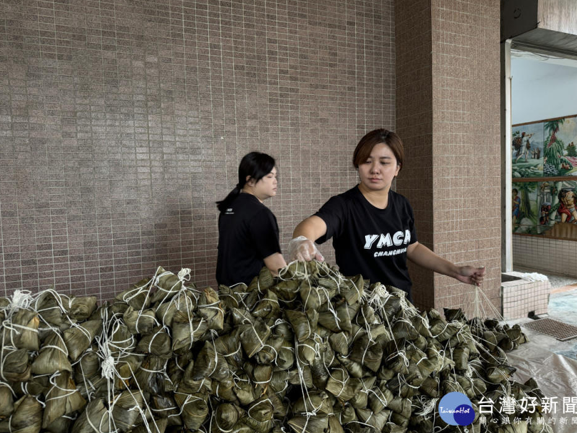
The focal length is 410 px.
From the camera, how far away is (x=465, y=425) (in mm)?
1253

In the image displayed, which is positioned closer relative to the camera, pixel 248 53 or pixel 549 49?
pixel 248 53

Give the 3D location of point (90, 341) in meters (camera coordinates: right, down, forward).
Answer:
(-0.46, 0.29, 0.97)

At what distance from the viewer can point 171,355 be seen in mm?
1012

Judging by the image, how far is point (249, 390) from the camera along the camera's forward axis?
1.02 meters

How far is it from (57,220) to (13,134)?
0.62 meters

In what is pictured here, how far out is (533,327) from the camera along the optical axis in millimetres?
3659

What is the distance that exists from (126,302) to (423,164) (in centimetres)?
306

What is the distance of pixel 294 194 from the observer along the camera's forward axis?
142 inches

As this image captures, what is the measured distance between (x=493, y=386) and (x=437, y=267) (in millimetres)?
658

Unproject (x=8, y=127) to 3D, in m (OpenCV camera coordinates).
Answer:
(-1.83, -0.58, 2.72)

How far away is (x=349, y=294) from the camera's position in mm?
1199

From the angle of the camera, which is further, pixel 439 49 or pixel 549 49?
pixel 549 49

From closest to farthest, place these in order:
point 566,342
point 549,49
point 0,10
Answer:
point 0,10
point 566,342
point 549,49

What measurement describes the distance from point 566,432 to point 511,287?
9.04ft

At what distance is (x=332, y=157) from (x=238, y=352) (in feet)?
9.36

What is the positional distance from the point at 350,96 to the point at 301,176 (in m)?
0.87

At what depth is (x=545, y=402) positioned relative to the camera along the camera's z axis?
1444 millimetres

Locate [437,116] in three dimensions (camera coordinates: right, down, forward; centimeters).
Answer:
(125, -84, 348)

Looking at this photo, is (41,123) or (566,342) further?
(566,342)

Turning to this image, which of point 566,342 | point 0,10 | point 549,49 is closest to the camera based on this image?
point 0,10

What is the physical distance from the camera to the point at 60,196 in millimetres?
2867

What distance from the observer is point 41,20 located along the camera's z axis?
2.77m
